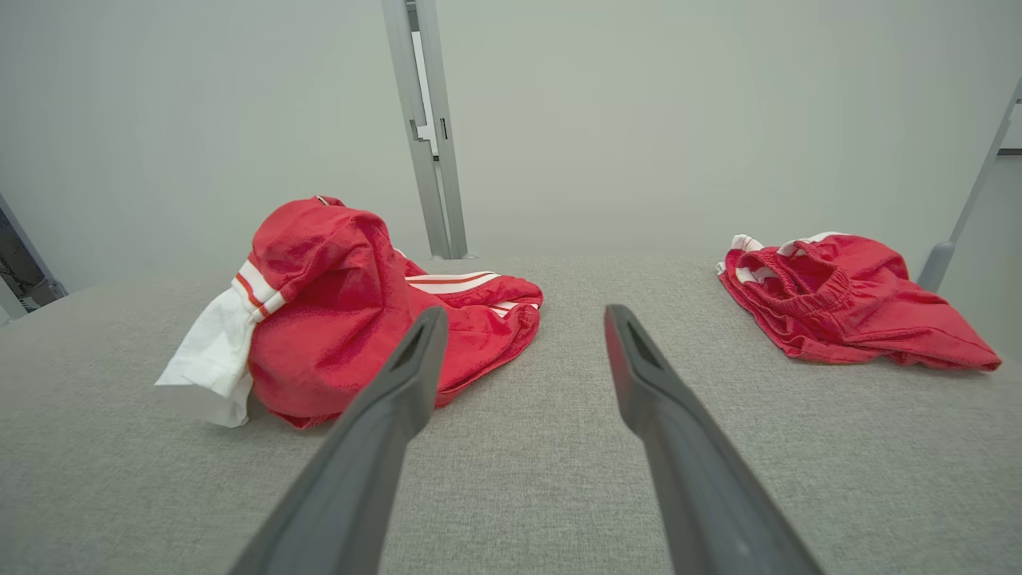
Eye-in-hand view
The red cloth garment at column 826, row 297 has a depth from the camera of 10.7 inches.
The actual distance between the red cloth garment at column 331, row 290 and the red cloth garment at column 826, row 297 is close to 13.0 inches.
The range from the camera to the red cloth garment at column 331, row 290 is 9.1 inches.
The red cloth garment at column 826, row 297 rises 2.1 inches from the tabletop.
